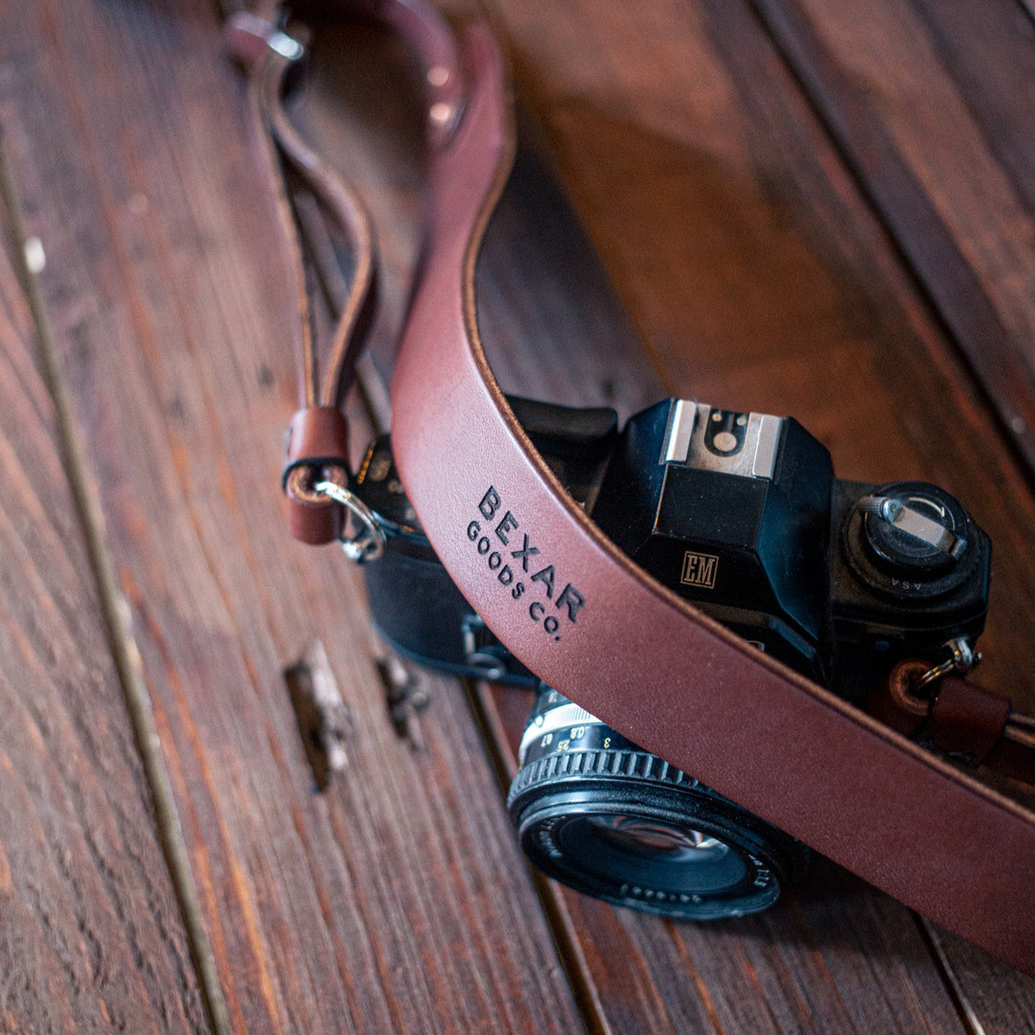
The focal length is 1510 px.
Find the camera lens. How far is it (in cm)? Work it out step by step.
Position in the image: (638, 824)
Opposite edges: (520, 762), (777, 896)
Span in the image = sqrt((777 - 520)^2 + (896 - 762)^2) = 290 px
Actual span ≈ 6.2 cm
Depth = focal length * actual span / span in the image = 1510 * 6.2 / 290 = 32.3 cm
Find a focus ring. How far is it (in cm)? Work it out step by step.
Position in the image: (598, 768)
Opposite edges: (517, 772), (698, 780)
Span in the image = sqrt((698 - 517)^2 + (780 - 772)^2) = 181 px
Actual span ≈ 3.7 cm
Depth = focal length * actual span / span in the image = 1510 * 3.7 / 181 = 30.9 cm
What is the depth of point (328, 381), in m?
0.366
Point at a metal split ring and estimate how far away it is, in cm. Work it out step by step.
Position in the image: (362, 517)
Opposite edges: (325, 478), (376, 559)
Span in the image = sqrt((376 - 325)^2 + (559 - 478)^2) = 96 px
Actual span ≈ 2.1 cm
Depth = focal length * actual span / span in the image = 1510 * 2.1 / 96 = 33.0 cm
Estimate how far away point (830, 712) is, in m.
0.284
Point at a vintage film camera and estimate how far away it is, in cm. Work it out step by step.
Position in the image: (721, 559)
Opposite edges: (421, 662), (948, 496)
Span in the image = sqrt((948 - 421)^2 + (662 - 496)^2) = 553 px
Actual span ≈ 11.4 cm
Depth = focal length * actual span / span in the image = 1510 * 11.4 / 553 = 31.1 cm
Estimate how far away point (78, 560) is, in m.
0.384
